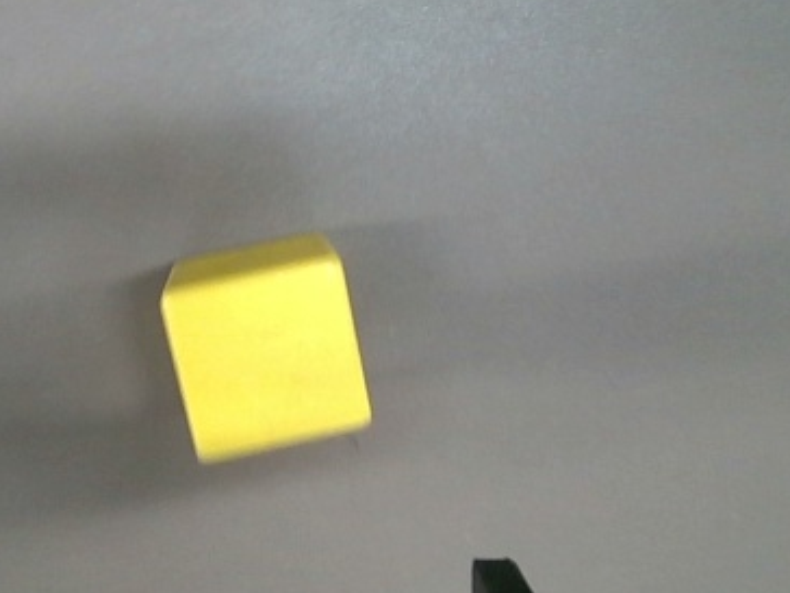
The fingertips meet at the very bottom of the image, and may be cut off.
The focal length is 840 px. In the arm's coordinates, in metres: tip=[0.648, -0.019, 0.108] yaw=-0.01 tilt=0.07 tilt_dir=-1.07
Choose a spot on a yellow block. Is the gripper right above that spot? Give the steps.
Yellow block: at (265, 348)
Going straight down, the gripper lands at: (230, 449)
Gap right in the picture ≈ 0.010 m
Gap up in the picture ≈ 0.028 m
Picture right, in the arm's axes = (cos(yaw), sin(yaw)) = (cos(-0.01), sin(-0.01)) = (1.000, -0.010)
Picture up, in the arm's axes = (-sin(yaw), cos(yaw)) = (0.010, 1.000)
Move = gap right × picture right + gap up × picture up = 0.010 × (1.000, -0.010) + 0.028 × (0.010, 1.000) = (0.010, 0.028) m
Target = tip + move = (0.648, -0.019) + (0.010, 0.028) = (0.658, 0.009) m
Length of the move = √(0.010² + 0.028²) = 0.030 m
Lined up (within 0.02 m)? 0.030 ≥ 0.02, so no
